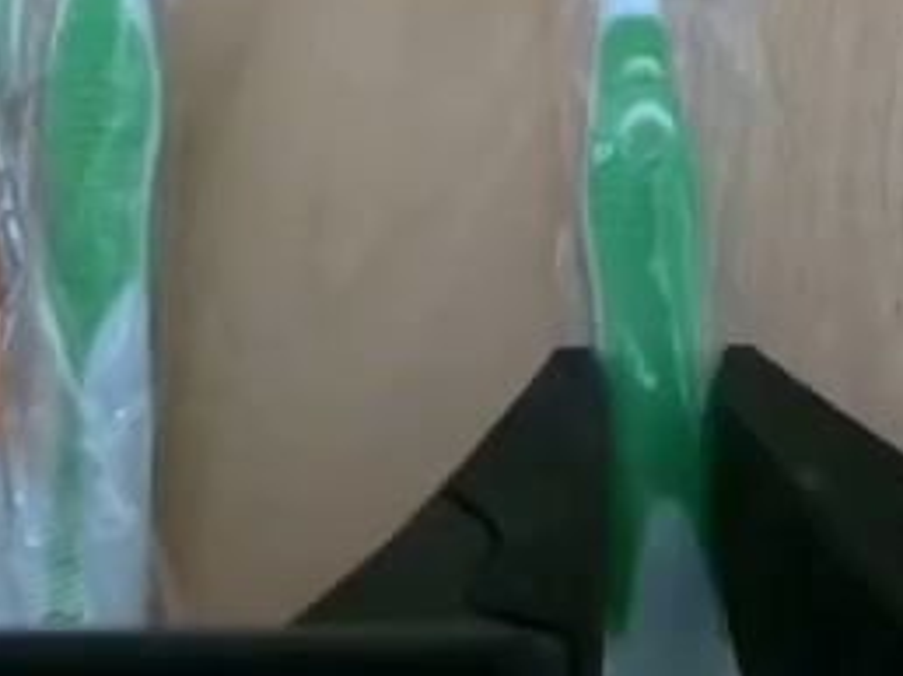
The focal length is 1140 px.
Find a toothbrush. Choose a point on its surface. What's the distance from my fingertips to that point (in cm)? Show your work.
Where the fingertips would meet: at (647, 393), depth ≈ 10.9 cm
Toothbrush: at (106, 495), depth ≈ 10.0 cm
Forward = object depth − fingertip depth = 10.0 − 10.9 = -0.9 cm
Right of the fingertips ≈ -4.9 cm
Down from the fingertips ≈ 0.8 cm
Straight-line distance = √(forward² + right² + down²) = √((-0.9)² + (-4.9)² + 0.8²) = 5.0 cm
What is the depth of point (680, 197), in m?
0.098
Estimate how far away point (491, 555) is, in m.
0.066
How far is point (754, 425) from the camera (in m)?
0.086
